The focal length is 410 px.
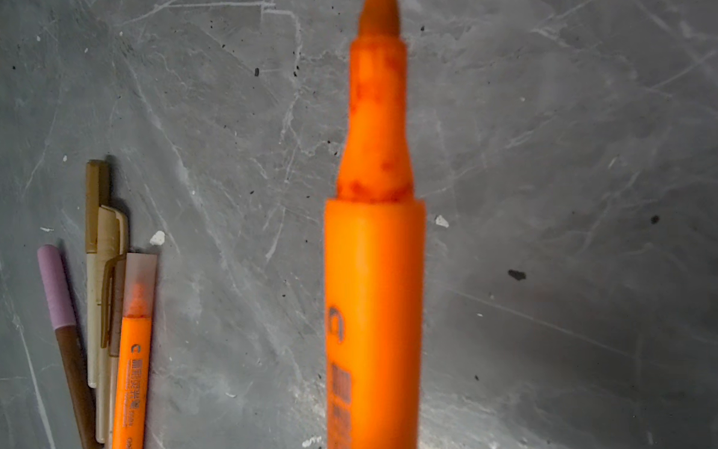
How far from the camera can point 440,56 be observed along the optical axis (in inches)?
6.98

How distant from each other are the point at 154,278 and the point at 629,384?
0.242 m

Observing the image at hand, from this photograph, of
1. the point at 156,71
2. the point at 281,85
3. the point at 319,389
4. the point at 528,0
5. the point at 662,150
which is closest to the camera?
the point at 662,150

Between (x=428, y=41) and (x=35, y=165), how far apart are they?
31.6 cm

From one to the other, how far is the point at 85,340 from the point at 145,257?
0.088 meters

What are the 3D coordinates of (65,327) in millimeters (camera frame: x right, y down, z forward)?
(-196, 66, 269)

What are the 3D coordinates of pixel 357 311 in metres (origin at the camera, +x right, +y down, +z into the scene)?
(0.000, 0.012, 0.056)

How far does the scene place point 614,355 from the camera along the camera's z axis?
0.133 meters

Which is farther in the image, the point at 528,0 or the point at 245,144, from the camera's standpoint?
the point at 245,144

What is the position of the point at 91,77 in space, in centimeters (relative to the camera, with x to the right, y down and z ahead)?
(-18.8, -9.5, 29.9)

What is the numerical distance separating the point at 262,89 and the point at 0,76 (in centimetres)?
29.6

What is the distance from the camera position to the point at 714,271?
0.124 metres

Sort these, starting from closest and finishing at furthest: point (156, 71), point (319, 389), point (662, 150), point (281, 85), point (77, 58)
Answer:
1. point (662, 150)
2. point (319, 389)
3. point (281, 85)
4. point (156, 71)
5. point (77, 58)

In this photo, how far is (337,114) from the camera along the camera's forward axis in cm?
19.8

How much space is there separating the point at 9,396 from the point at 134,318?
7.05 inches

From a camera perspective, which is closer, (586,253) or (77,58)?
(586,253)

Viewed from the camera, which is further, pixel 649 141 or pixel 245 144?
pixel 245 144

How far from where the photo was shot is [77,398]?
254 millimetres

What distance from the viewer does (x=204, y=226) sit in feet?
0.758

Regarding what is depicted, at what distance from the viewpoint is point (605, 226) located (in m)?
0.140

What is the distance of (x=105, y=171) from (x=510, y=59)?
0.250 m

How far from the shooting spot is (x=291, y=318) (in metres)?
0.196

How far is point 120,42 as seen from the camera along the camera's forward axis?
0.287m
